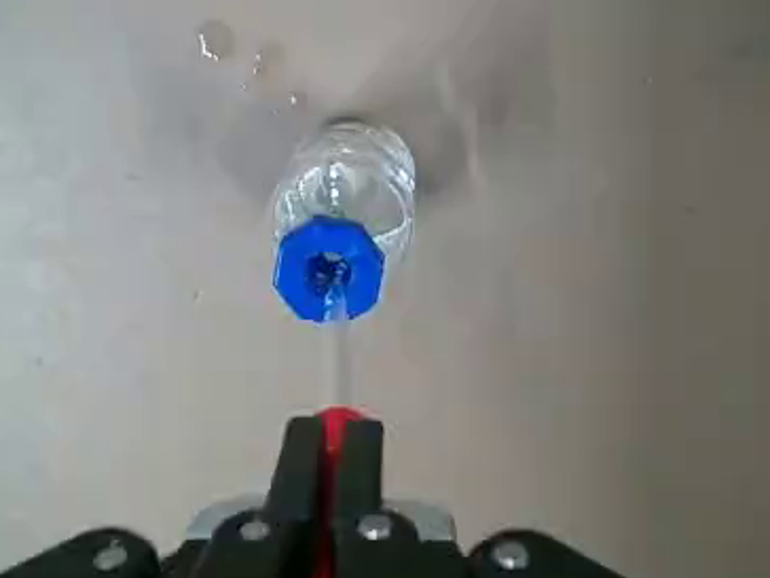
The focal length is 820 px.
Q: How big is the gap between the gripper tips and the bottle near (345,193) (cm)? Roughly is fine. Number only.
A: 14
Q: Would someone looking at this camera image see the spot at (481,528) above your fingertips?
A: no
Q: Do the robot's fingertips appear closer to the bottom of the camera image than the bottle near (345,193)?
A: yes
